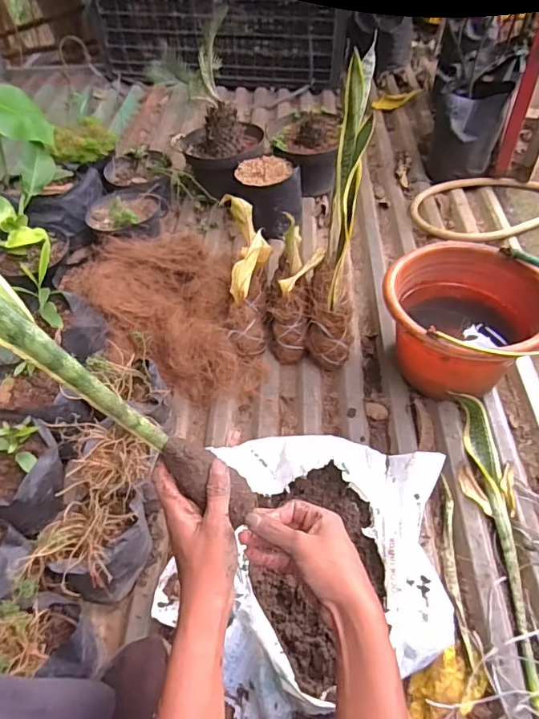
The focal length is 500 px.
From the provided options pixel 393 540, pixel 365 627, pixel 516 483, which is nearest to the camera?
pixel 365 627

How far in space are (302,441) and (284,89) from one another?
146.2 cm

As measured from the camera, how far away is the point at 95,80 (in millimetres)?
1818

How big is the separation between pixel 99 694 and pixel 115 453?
0.364 metres

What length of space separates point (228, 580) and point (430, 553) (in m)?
0.433

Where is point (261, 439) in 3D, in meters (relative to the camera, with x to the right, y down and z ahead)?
(-0.014, 0.136, 0.843)

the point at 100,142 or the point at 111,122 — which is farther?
the point at 111,122

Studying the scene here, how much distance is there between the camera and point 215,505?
44.7cm

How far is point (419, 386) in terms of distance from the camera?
91.8cm

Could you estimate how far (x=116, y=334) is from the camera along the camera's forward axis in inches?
36.89

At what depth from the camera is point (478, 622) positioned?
0.677m

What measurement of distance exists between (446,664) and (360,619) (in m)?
0.330

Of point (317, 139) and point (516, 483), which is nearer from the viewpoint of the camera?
point (516, 483)

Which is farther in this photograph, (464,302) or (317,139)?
(317,139)

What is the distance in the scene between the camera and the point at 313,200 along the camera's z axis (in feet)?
4.409

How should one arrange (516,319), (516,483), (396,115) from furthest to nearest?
(396,115) → (516,319) → (516,483)

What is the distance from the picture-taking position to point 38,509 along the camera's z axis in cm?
73.1

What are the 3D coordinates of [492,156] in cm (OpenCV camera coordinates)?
(58.2, -53.2, 129.7)

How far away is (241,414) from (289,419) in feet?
0.303

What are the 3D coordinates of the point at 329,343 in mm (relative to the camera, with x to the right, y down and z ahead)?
(110, -30, 915)

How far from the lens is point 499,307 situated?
916mm

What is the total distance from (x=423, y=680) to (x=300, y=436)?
14.92 inches

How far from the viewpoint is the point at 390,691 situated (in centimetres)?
38.1
